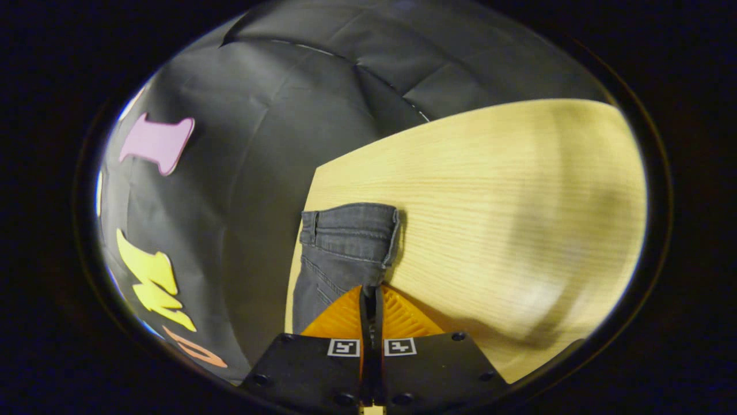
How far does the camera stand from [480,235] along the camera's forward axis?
0.291 ft

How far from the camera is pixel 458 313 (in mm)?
85

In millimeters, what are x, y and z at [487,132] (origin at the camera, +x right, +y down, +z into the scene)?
(77, -59, 93)

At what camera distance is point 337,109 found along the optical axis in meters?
0.428

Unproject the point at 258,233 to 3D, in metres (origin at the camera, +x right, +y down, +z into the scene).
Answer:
(-0.279, 0.060, 0.403)

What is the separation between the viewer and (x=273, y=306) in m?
0.423

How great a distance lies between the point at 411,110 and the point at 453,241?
0.652m

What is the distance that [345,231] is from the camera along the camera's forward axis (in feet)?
0.576

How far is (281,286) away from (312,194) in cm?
30.8

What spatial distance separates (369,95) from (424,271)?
56.3 centimetres

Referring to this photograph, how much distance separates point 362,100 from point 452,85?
0.326 m

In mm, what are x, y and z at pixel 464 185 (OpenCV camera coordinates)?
(59, -19, 104)

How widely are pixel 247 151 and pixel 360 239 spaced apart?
41.0 cm

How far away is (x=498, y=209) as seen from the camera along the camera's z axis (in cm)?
8.2

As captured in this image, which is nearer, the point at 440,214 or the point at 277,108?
the point at 440,214

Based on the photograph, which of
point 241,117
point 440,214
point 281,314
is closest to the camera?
point 440,214

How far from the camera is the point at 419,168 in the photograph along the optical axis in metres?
0.143

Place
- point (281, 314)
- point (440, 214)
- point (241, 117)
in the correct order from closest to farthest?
point (440, 214) → point (241, 117) → point (281, 314)

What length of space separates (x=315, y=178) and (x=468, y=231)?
0.411 meters

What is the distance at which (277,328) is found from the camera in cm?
42.5

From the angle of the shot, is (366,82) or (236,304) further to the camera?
(366,82)

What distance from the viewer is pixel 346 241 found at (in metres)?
0.171
